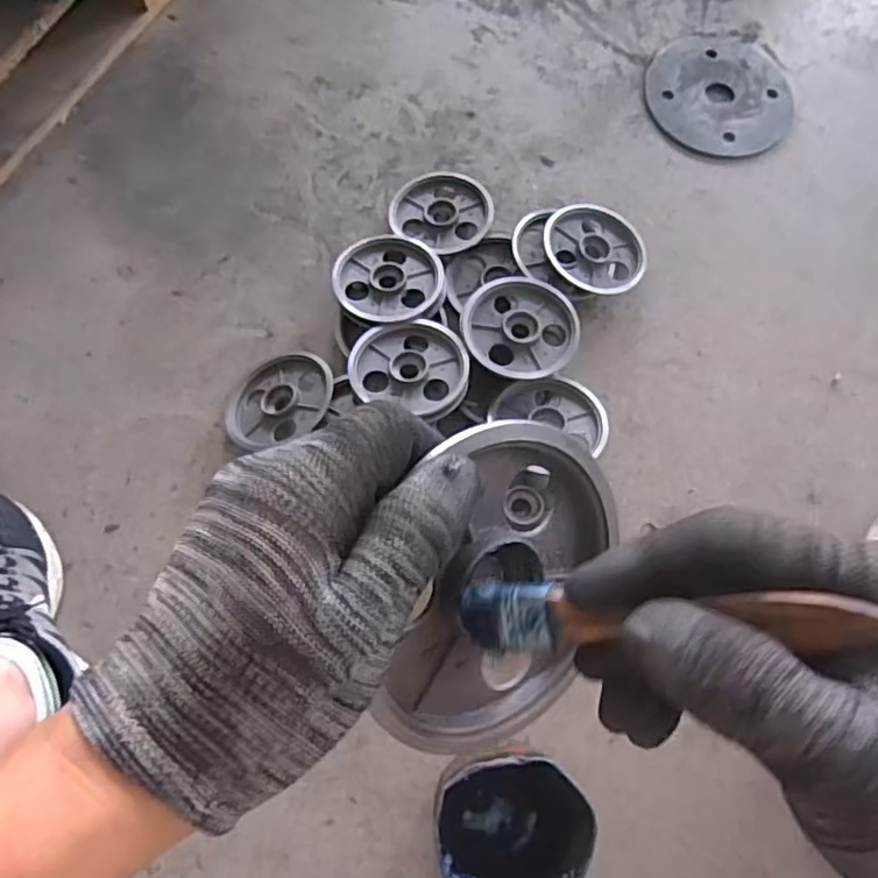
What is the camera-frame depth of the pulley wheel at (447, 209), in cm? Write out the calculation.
Edges: (387, 214), (494, 214)
Physical span parallel to the image plane: about 13.0 cm
Span in pixels = 494 - 387 = 107 px
Focal length: about 690 px
Depth = focal length * physical span / span in pixels = 690 * 13.0 / 107 = 83.8 cm
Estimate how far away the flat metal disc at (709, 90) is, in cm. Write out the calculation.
Edges: (643, 97), (793, 97)
Physical span parallel to the image plane: about 20.0 cm
Span in pixels = 793 - 643 = 150 px
Depth = focal length * physical span / span in pixels = 690 * 20.0 / 150 = 92.0 cm
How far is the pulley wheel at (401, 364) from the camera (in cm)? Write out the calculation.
Edges: (346, 369), (469, 369)
Physical span parallel to the image plane: about 13.0 cm
Span in pixels = 469 - 346 = 123 px
Depth = focal length * physical span / span in pixels = 690 * 13.0 / 123 = 72.9 cm
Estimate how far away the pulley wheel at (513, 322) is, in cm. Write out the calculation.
Edges: (460, 329), (580, 329)
Physical span parallel to the image plane: about 13.2 cm
Span in pixels = 580 - 460 = 120 px
Depth = focal length * physical span / span in pixels = 690 * 13.2 / 120 = 75.9 cm
